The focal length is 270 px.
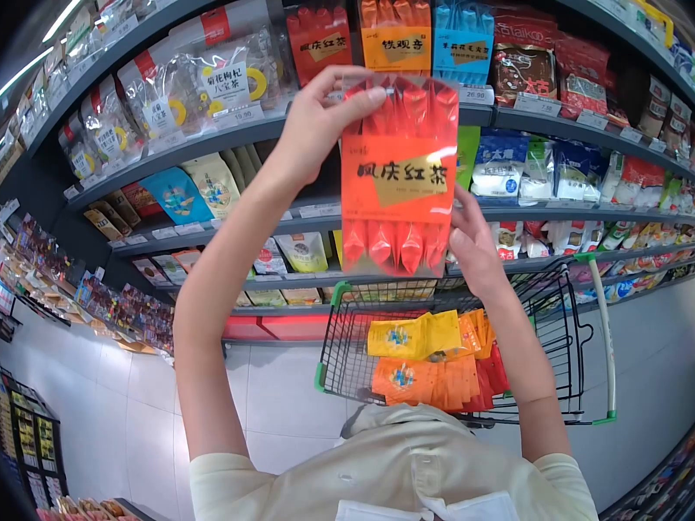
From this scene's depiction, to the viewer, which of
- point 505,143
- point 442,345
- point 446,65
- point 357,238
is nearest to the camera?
point 357,238

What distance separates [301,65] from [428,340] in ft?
2.897

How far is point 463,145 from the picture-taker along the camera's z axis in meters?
0.485

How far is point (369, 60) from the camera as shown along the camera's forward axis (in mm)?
319

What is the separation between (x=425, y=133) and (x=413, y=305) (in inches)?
31.79

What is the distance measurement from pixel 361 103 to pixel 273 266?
0.725m

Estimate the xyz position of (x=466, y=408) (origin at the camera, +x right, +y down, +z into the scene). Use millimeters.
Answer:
(388, 490, 721)

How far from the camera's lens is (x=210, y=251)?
231 mm

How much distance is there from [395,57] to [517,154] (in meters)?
0.374

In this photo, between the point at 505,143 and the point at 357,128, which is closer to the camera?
the point at 357,128

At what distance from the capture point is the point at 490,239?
0.847 ft

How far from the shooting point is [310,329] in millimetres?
1158

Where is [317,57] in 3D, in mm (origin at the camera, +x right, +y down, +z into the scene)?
(-57, -349, 361)

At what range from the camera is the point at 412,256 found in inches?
10.12

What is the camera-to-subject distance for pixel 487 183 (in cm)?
53.8

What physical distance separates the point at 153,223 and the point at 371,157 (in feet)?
2.782

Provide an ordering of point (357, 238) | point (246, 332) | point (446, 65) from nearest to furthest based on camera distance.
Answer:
point (357, 238) < point (446, 65) < point (246, 332)

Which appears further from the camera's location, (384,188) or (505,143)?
(505,143)

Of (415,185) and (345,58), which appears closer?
(415,185)

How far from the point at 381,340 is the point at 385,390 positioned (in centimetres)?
18.7

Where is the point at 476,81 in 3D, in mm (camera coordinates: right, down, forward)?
(212, -305, 336)

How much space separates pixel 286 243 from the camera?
781 mm

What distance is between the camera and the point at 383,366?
2.921 ft
